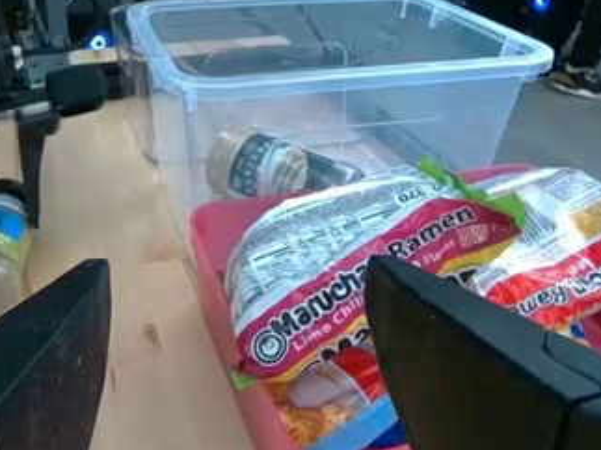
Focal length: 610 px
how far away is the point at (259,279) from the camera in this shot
11 inches.
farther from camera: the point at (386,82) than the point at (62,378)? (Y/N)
Y.
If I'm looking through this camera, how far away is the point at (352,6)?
21 inches.
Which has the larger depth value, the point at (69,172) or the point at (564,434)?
The point at (69,172).
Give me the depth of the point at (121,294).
16 inches.
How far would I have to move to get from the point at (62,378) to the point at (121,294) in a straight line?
13 inches.
